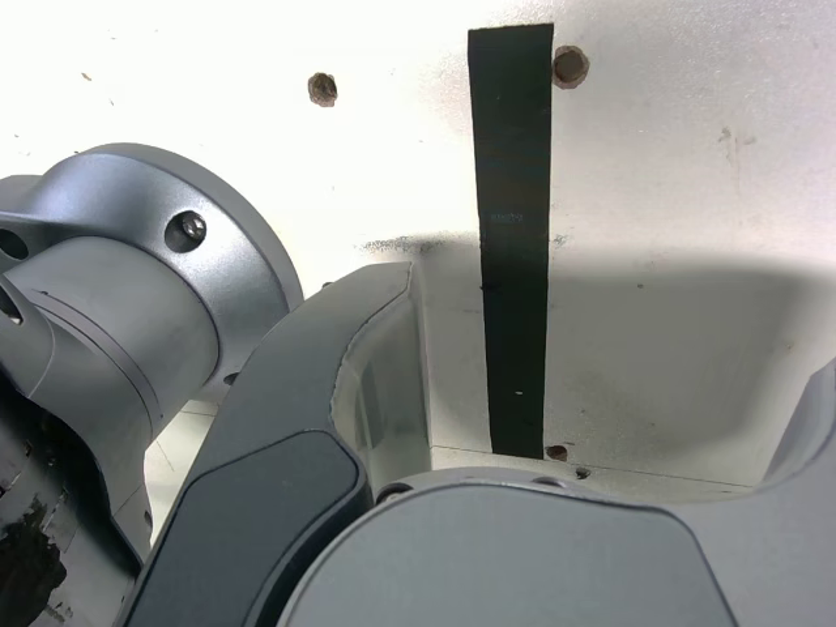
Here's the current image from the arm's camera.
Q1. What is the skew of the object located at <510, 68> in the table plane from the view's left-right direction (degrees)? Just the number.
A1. 83

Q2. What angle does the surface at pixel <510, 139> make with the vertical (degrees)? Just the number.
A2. 89

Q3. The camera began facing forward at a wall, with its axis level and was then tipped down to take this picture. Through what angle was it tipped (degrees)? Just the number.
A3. 52

